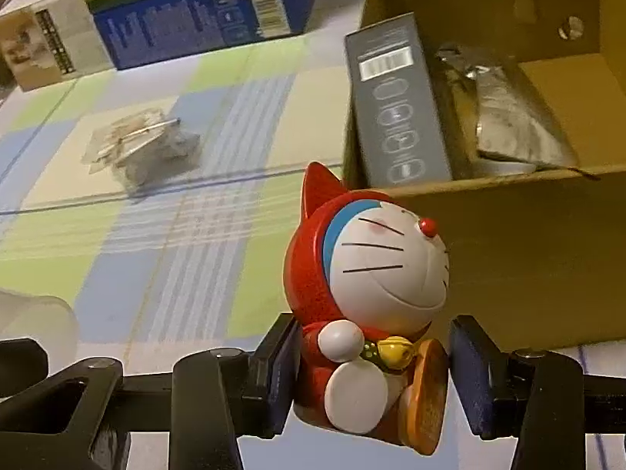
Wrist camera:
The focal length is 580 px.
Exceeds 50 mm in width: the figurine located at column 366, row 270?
nope
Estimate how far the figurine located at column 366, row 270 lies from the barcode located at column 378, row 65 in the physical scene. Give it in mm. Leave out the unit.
202
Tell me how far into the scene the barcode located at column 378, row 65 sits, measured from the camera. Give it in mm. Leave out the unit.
309
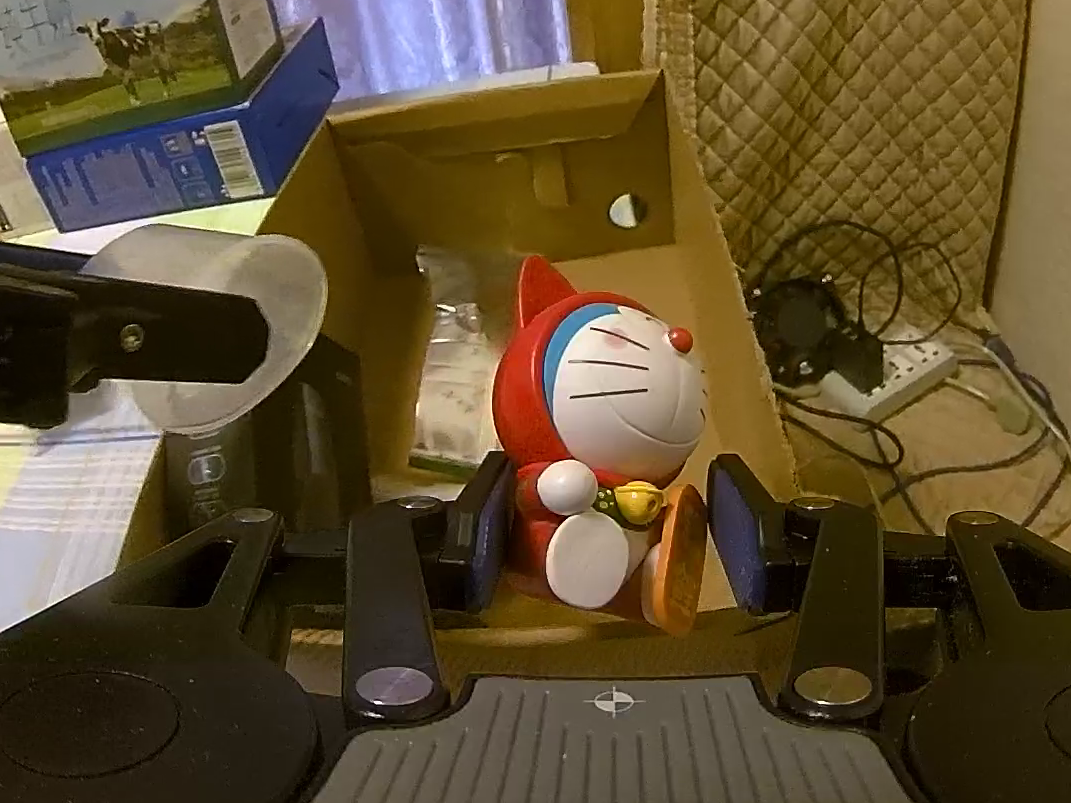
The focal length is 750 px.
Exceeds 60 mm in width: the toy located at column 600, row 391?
nope
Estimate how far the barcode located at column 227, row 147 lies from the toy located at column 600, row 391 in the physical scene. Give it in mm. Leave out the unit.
581
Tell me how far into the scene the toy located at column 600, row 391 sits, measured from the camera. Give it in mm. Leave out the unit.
126
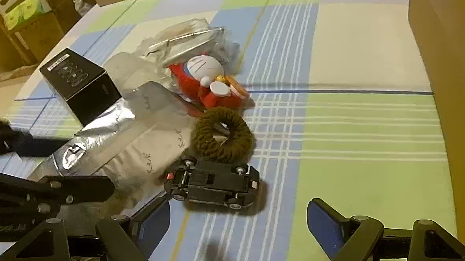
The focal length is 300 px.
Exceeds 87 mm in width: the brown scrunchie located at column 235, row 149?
nope
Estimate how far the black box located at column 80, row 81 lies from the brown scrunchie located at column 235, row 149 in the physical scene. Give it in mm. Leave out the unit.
146
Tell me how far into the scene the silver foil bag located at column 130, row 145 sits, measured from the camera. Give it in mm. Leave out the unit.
209
